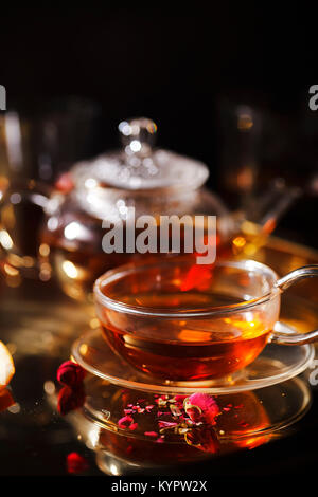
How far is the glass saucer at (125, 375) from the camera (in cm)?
52.1
